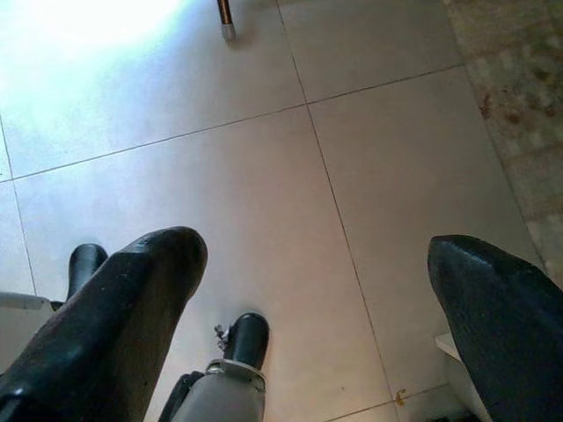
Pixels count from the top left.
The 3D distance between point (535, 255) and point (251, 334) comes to 22 in.
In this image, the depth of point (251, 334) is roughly 24 in.
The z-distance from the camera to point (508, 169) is 28 in.
